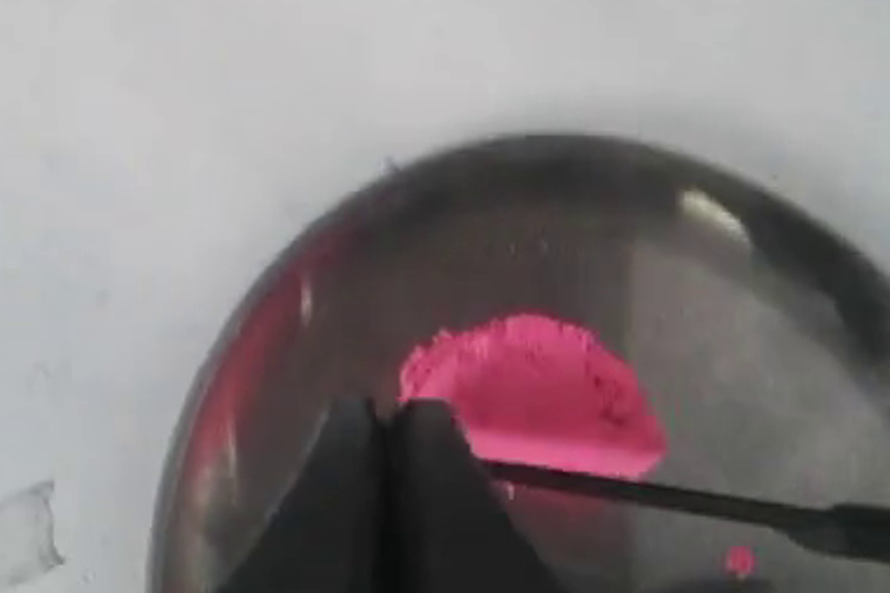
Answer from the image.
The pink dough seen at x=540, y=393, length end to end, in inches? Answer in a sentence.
The length of the pink dough seen at x=540, y=393 is about 3 inches.
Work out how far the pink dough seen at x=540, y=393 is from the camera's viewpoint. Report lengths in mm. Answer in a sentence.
From the viewpoint of this photo, the pink dough seen at x=540, y=393 is 306 millimeters away.
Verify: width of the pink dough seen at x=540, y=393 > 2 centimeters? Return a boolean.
True
